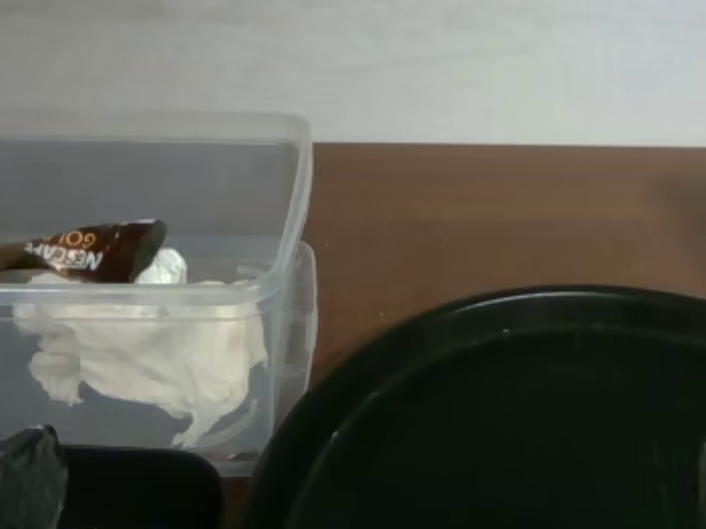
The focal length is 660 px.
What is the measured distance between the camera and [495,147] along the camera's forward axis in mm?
622

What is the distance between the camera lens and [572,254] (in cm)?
46.2

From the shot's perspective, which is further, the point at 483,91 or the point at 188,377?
the point at 483,91

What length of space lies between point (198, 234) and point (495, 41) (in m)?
0.317

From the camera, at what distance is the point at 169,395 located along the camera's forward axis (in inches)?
11.43

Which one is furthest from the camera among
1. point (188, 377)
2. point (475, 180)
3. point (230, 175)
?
point (475, 180)

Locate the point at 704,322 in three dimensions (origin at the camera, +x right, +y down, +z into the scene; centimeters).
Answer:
(20.6, 3.4, 37.2)

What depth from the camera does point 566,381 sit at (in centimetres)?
34.8

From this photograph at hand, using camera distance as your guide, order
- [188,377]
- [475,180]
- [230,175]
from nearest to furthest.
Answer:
[188,377], [230,175], [475,180]

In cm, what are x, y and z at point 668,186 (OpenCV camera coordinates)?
(27.8, -6.9, 55.6)

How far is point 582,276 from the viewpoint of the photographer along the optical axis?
438 mm

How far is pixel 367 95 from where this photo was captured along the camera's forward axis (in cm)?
59.6

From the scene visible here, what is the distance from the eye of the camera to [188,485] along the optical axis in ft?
0.849

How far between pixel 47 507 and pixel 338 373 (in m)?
0.237

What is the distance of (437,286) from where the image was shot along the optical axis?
42.7 cm

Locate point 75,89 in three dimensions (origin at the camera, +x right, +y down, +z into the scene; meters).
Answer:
(-0.249, -0.158, 0.592)

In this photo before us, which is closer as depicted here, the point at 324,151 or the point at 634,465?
the point at 634,465

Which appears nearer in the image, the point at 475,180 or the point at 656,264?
the point at 656,264

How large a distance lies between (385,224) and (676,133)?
334 millimetres

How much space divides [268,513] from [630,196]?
41.3 centimetres

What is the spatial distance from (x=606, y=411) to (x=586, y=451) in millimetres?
31

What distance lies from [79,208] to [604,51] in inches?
18.02

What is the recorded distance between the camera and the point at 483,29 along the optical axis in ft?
1.838
